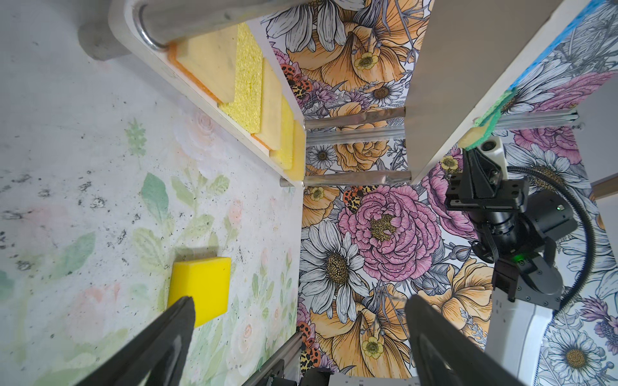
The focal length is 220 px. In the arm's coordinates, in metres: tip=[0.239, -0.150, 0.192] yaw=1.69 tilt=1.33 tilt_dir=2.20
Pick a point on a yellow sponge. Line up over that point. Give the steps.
Yellow sponge: at (200, 278)
Spot straight below the gripper: (32, 267)
Gap right in the picture: about 0.131 m
Gap up in the picture: about -0.051 m
Picture right, in the arm's axes = (cos(yaw), sin(yaw)) = (cos(1.69), sin(1.69)) = (-0.119, 0.993)
Picture up, in the arm's axes = (-sin(yaw), cos(yaw)) = (-0.993, -0.119)
Move = gap right * picture right + gap up * picture up = 0.131 * (-0.119, 0.993) + (-0.051) * (-0.993, -0.119) = (0.035, 0.136) m
New position = tip + move = (0.239, -0.150) + (0.035, 0.136) = (0.274, -0.014) m
Length of the move = sqrt(0.035^2 + 0.136^2) = 0.140 m
Lined up to begin with (within 0.02 m)? 0.140 >= 0.02, so no
